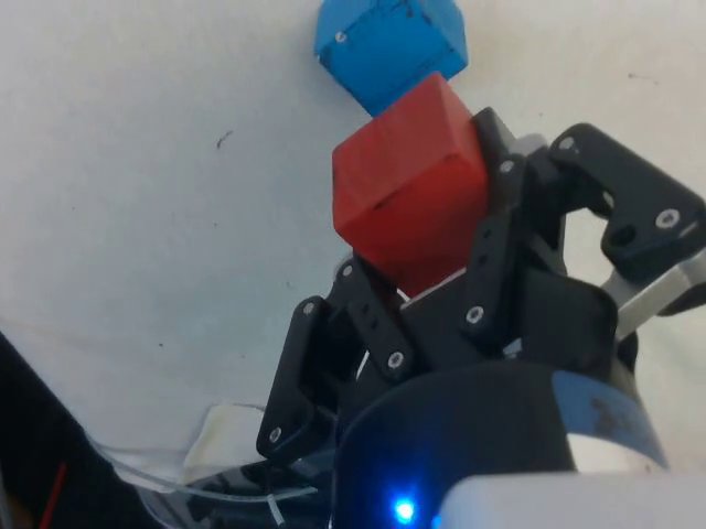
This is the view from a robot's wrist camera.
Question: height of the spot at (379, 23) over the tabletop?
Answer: 5.2 centimetres

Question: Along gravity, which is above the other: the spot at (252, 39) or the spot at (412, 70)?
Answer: The spot at (412, 70)

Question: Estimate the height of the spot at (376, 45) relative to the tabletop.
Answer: 5.2 centimetres

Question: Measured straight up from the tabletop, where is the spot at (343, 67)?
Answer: 5.2 centimetres

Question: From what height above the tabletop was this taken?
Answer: 32.5 centimetres

